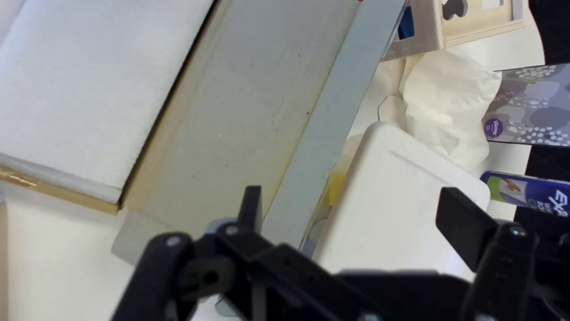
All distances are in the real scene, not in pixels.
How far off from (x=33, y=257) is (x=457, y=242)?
0.358 metres

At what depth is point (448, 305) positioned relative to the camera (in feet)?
0.278

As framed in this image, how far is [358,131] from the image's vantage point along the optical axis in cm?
45.4

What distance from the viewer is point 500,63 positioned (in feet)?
1.865

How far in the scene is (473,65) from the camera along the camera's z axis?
0.435 meters

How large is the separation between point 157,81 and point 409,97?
342 millimetres

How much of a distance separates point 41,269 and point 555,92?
659 mm

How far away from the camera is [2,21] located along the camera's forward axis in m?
0.255

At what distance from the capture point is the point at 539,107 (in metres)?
0.479

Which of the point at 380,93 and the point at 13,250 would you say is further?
the point at 380,93

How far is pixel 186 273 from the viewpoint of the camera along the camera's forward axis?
0.105m

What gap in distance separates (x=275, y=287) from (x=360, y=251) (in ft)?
0.830

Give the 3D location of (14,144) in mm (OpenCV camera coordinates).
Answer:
(-209, -13, 251)

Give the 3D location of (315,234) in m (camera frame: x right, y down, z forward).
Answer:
(0.031, 0.080, 0.360)

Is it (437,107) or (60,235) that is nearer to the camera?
(60,235)

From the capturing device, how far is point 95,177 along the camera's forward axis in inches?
10.86

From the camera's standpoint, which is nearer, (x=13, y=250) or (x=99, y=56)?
(x=99, y=56)

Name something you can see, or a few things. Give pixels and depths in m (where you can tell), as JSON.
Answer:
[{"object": "box", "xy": [84, 84], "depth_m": 0.265}, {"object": "lid", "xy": [250, 102]}]
